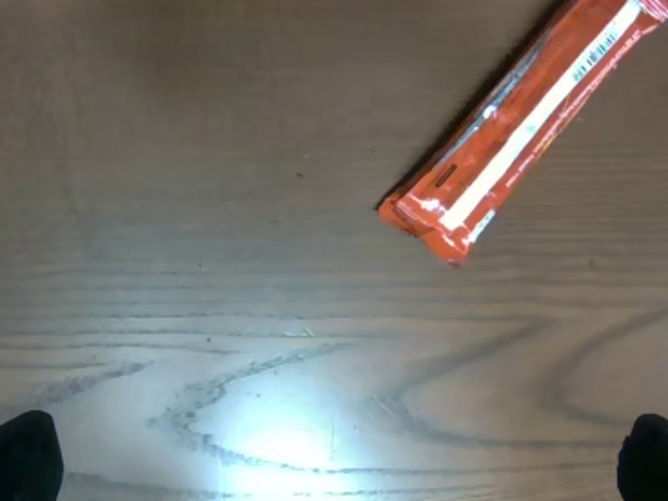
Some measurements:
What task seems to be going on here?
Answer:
The open gripper seems to be about to pick up the wrapped bar, though it isn't holding anything yet.
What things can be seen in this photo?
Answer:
A red-orange wrapped bar, a brown wood-grain surface, and two dark gripper tips at the lower edges.
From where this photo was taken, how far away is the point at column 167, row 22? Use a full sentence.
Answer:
Measured from the camera, the point at column 167, row 22 is 27.2 centimetres away.
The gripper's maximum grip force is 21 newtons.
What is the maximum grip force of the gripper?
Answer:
21 newtons
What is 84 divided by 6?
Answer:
14
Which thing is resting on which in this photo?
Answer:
A bar in a red-orange wrapper is lying on a wooden surface.
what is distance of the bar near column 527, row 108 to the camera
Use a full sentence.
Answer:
In camera coordinates, the bar near column 527, row 108 has a depth of 29.3 centimetres.
